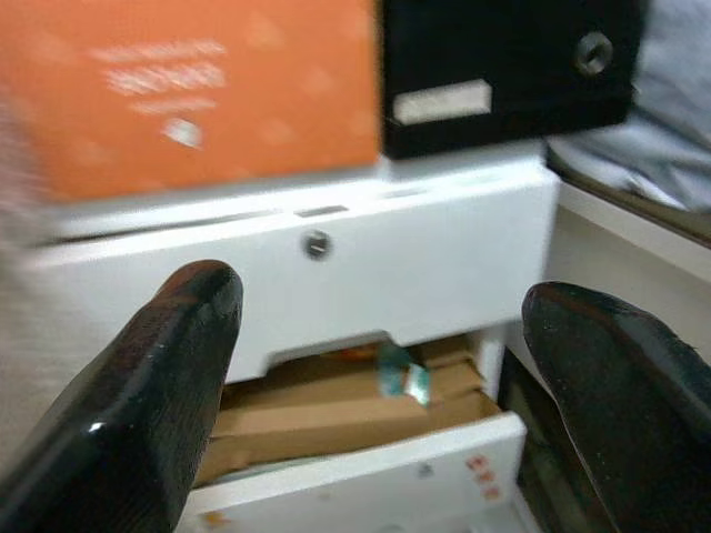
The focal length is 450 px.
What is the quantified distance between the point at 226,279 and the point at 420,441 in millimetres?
476

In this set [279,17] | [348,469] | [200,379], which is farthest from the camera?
[348,469]

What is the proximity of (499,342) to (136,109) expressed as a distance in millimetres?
433

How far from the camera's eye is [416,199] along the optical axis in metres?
0.382

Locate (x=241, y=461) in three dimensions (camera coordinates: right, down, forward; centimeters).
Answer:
(-13.3, 21.9, 51.2)

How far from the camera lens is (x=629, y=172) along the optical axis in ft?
1.388

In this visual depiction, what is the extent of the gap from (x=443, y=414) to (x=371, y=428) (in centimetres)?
8.9

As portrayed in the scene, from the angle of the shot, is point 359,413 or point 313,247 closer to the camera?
point 313,247

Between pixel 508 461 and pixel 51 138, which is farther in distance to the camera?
pixel 508 461

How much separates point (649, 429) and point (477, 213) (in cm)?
35.1

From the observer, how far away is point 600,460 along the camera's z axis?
0.246ft

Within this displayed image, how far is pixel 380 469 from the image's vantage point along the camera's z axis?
20.41 inches

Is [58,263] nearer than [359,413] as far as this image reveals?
Yes

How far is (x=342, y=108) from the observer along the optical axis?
0.351m

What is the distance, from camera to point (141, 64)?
1.024 ft

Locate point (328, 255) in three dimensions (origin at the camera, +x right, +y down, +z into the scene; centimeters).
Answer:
(-2.7, -1.0, 39.4)

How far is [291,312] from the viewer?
16.41 inches

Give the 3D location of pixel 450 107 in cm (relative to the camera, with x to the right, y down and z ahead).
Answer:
(7.1, -12.5, 35.3)

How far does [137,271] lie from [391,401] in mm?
308

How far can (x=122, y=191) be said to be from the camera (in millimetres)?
353

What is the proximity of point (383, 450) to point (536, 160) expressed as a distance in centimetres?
34.7

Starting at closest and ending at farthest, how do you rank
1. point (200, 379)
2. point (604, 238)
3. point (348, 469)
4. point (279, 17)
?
point (200, 379), point (279, 17), point (604, 238), point (348, 469)

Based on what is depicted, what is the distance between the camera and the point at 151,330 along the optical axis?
68 millimetres
